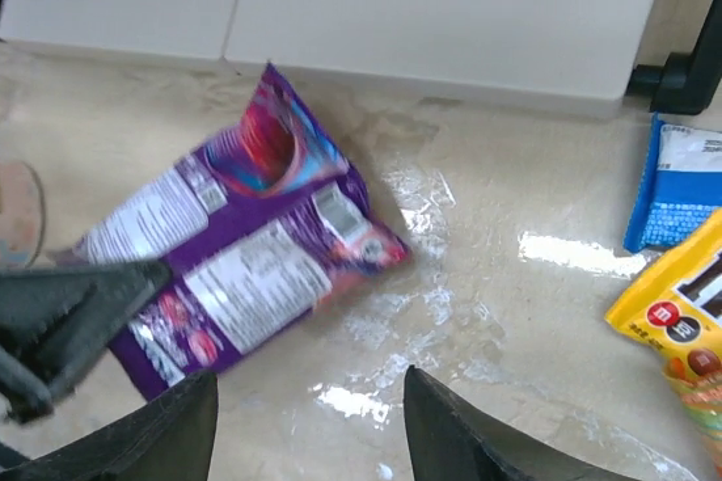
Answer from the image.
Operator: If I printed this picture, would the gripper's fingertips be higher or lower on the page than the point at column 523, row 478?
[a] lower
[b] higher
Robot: b
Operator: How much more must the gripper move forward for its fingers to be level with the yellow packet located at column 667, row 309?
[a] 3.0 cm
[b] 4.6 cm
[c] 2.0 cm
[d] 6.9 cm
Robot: d
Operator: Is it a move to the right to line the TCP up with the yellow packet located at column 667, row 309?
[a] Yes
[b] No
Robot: a
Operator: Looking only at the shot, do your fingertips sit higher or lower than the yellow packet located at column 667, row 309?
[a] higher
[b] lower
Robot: b
